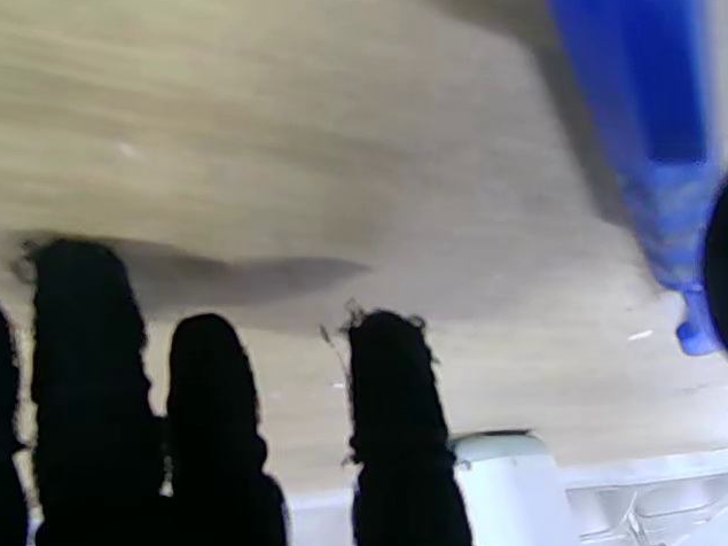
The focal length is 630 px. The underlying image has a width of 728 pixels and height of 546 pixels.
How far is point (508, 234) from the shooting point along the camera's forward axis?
0.505 ft

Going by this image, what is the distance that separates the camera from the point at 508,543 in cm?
39.8

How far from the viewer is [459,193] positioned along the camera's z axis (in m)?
0.131

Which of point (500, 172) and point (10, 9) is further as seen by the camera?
point (500, 172)

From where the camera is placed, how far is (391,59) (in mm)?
92

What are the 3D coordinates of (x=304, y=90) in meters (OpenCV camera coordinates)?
(-0.009, -0.028, 0.094)

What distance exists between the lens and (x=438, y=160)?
118 millimetres

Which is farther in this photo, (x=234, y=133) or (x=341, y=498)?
(x=341, y=498)

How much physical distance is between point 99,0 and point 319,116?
0.038 meters

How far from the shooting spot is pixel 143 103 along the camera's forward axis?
0.089 metres

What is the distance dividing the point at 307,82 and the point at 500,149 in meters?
0.043

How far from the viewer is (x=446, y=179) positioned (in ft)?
0.410

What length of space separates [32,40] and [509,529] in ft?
1.308

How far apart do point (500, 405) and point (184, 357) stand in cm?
25.6

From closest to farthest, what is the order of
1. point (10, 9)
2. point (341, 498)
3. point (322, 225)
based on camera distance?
point (10, 9) < point (322, 225) < point (341, 498)

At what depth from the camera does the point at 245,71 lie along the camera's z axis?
3.45 inches

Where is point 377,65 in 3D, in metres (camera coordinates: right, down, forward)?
(0.002, -0.030, 0.092)

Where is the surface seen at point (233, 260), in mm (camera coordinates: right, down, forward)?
(-30, -3, 138)

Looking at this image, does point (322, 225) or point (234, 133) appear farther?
point (322, 225)

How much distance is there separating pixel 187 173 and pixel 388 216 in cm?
4.5

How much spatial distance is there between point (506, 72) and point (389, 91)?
1.9 cm

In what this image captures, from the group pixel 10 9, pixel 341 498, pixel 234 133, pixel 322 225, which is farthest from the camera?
pixel 341 498

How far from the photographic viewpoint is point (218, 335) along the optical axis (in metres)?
0.133
